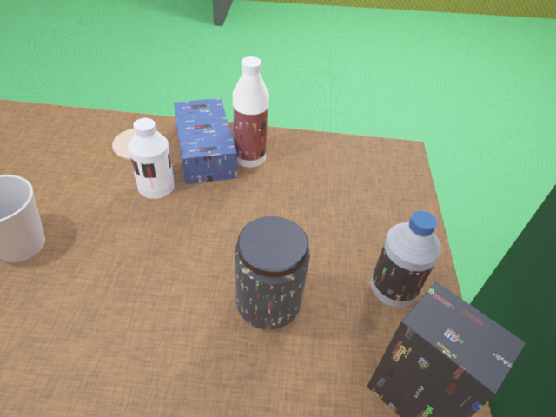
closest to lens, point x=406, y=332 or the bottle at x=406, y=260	point x=406, y=332
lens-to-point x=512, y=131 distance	1.995 m
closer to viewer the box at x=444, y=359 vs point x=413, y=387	the box at x=444, y=359
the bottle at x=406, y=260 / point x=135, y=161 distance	0.418 m
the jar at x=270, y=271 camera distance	0.464 m
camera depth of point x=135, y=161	0.654 m
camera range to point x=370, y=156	0.815 m
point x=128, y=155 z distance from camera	0.770 m
